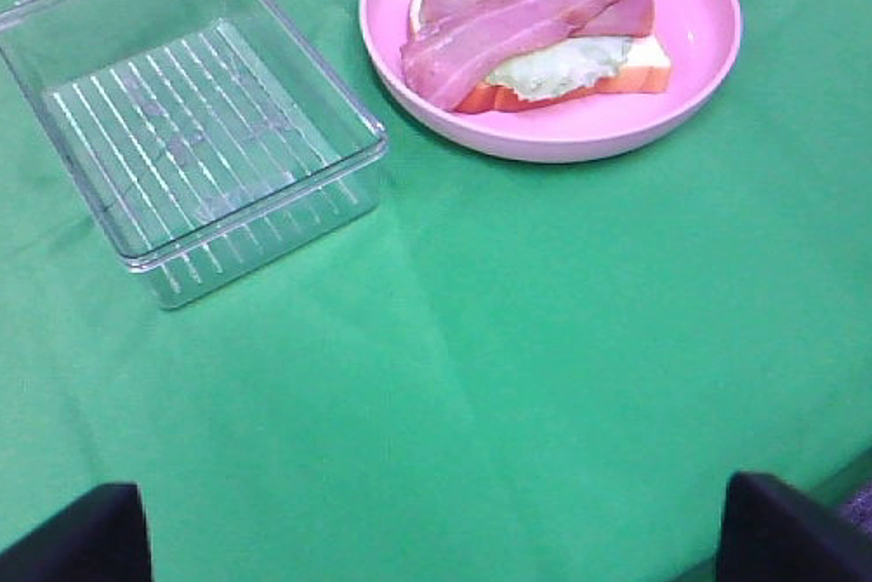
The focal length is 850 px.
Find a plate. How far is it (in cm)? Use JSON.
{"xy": [699, 21], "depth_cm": 49.5}
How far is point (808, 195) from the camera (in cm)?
44.7
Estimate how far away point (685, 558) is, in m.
0.352
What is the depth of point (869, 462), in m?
0.391
